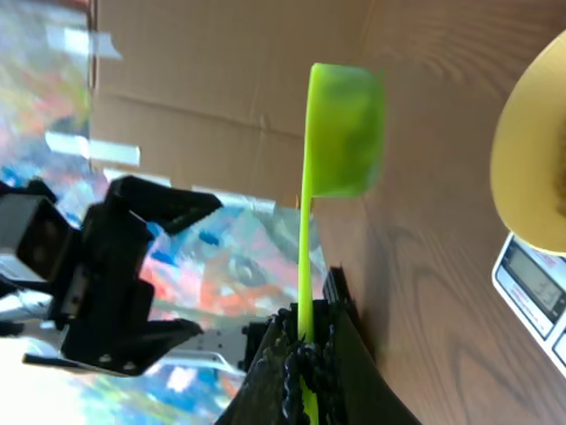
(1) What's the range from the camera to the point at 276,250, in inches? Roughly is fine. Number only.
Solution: 46
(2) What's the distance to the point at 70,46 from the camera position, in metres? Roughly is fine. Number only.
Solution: 0.89
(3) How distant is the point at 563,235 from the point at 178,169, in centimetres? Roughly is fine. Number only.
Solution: 92
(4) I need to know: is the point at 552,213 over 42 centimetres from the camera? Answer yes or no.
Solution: No.
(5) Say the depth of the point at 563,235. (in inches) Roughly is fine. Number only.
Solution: 8
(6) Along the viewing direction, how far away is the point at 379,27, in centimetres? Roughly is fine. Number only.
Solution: 78
